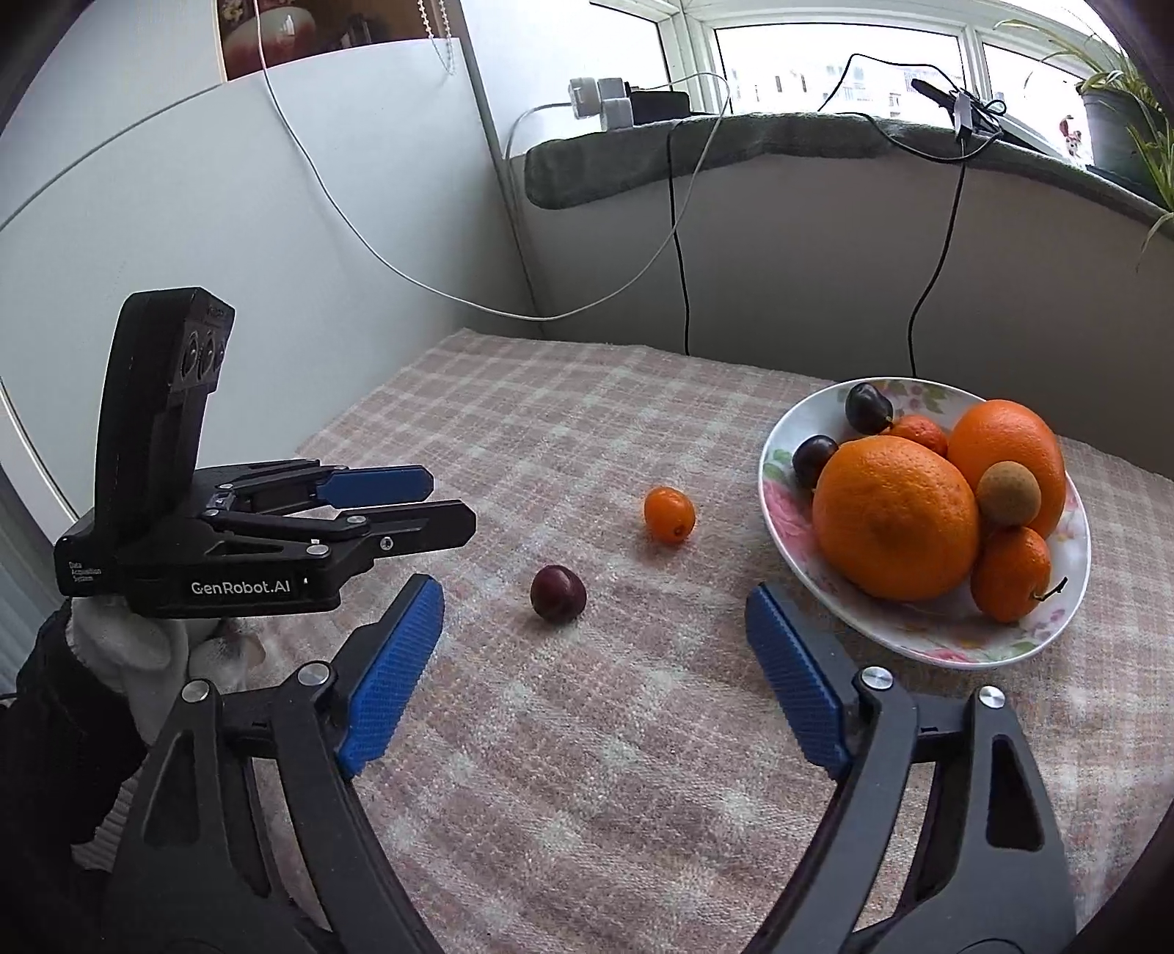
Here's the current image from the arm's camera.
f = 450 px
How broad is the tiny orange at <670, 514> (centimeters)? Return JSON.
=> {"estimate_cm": 2.4}
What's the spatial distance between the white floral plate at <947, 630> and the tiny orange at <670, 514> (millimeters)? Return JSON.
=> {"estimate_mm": 134}
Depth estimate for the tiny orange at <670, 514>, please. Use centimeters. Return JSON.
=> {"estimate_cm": 20.5}
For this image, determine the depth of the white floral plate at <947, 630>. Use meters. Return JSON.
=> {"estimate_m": 0.120}
